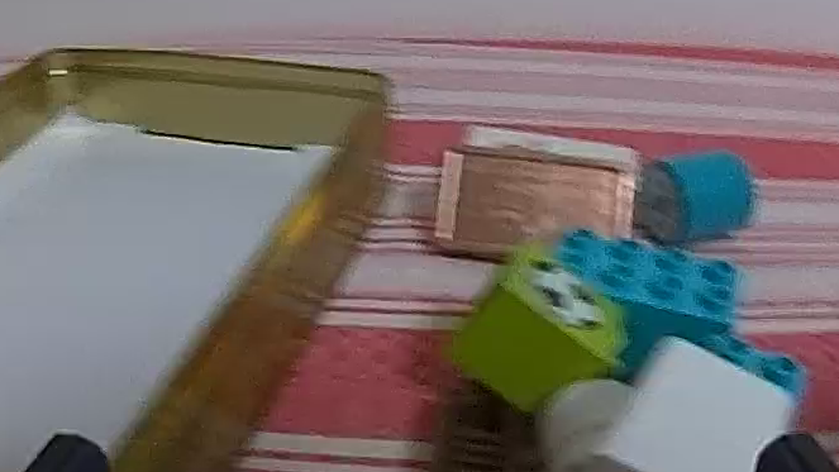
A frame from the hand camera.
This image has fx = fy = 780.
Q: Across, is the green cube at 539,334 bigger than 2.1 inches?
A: no
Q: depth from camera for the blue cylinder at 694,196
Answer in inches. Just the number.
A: 11.4
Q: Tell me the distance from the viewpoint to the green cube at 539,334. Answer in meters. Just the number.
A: 0.201
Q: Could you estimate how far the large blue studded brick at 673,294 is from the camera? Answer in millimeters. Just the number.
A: 222
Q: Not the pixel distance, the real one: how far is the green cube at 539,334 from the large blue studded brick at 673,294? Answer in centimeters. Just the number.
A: 4.9
